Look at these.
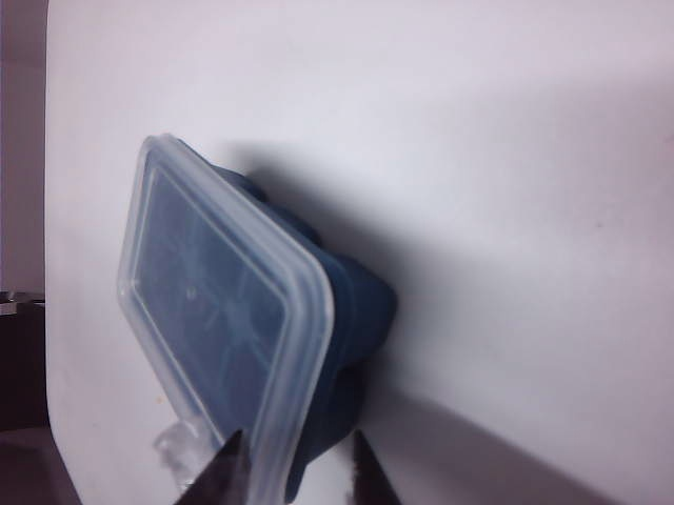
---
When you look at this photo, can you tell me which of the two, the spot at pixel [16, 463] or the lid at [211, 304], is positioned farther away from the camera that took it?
The spot at pixel [16, 463].
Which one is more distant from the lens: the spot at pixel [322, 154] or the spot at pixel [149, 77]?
The spot at pixel [149, 77].
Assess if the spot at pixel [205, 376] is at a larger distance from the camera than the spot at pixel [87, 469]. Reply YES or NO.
NO.
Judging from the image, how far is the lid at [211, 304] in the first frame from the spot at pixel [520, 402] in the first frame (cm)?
9 cm.
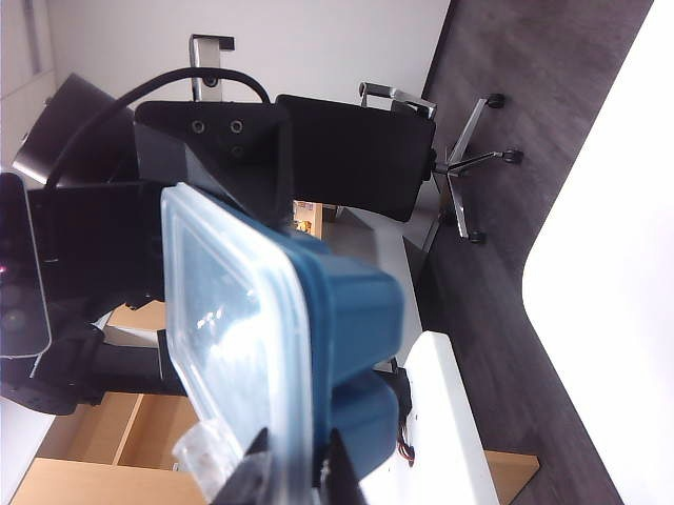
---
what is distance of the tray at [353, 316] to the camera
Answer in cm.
11 cm.
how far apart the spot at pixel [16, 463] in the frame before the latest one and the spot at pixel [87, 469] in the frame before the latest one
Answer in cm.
226 cm.
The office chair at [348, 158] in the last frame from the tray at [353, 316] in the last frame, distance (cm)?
194 cm.
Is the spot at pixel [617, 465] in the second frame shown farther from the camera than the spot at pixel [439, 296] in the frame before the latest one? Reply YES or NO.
YES.
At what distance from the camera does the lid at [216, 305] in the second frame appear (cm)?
14 cm.
